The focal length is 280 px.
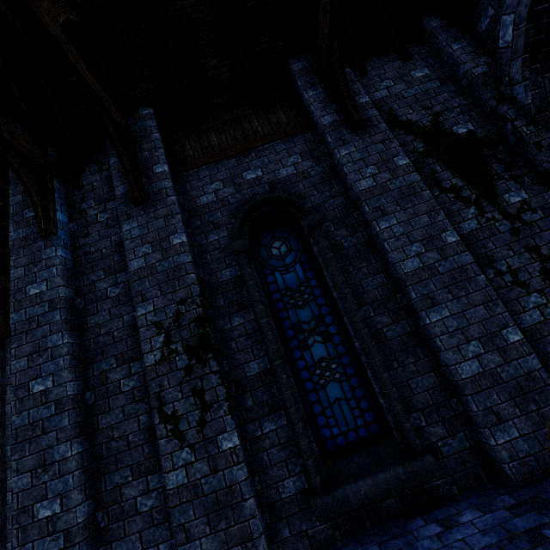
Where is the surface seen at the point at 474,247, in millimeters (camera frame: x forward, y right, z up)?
(4230, 3074, 430)

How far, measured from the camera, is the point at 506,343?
3498 millimetres

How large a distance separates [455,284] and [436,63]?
4745mm

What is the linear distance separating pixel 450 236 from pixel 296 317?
2.60m

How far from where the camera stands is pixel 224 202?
4879mm

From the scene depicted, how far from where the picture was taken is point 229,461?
3.35m

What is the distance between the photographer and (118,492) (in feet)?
11.8

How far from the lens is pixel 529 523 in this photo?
2518 millimetres

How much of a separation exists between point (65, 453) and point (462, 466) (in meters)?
4.99

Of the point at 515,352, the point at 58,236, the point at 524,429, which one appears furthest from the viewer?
the point at 58,236

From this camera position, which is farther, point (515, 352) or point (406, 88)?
point (406, 88)

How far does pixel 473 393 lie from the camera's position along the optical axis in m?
3.35

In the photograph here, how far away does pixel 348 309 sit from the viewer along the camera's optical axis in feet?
12.8

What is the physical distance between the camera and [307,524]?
331 cm

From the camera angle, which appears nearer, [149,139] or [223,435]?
[223,435]

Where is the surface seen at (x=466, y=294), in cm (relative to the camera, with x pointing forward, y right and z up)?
(373, 260, -26)

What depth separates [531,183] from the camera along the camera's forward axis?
14.7 ft

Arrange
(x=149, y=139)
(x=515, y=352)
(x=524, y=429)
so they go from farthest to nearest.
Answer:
(x=149, y=139), (x=515, y=352), (x=524, y=429)

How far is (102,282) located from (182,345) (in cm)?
195

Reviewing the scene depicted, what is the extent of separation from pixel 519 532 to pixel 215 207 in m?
5.35

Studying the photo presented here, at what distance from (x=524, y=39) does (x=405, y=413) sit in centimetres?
580

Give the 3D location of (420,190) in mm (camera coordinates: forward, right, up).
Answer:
(4297, 2276, 1323)
